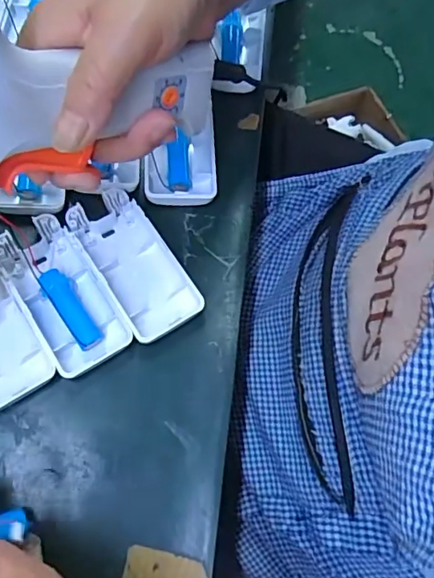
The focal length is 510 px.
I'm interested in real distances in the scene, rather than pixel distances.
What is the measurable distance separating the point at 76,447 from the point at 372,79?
133.7cm

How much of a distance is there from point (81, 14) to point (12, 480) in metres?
0.224

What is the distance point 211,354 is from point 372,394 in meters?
0.086

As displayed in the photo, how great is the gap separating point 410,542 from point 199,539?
0.323 ft

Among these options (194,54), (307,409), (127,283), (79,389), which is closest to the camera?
(194,54)

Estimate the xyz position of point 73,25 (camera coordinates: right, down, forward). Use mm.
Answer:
(-61, -111, 206)

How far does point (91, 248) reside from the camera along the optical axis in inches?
11.82

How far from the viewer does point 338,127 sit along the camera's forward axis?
3.125 feet

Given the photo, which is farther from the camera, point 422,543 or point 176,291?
point 176,291

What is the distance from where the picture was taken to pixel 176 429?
0.274 meters

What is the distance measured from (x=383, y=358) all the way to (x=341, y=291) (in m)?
0.086

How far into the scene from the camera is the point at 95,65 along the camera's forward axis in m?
0.195

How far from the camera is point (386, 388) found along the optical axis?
25.1 cm

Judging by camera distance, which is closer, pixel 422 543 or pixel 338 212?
pixel 422 543

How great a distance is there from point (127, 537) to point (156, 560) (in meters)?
0.018

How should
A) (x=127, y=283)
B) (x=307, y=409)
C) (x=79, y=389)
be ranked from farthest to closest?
(x=307, y=409), (x=127, y=283), (x=79, y=389)

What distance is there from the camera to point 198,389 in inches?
11.17

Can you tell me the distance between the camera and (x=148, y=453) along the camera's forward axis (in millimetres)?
268

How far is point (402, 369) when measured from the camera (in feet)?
0.797

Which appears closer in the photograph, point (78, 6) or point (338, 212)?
point (78, 6)

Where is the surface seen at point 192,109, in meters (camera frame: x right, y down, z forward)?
(-0.013, -0.092, 0.258)

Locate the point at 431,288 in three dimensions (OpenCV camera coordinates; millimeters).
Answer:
(91, -1, 230)

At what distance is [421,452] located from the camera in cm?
22.0
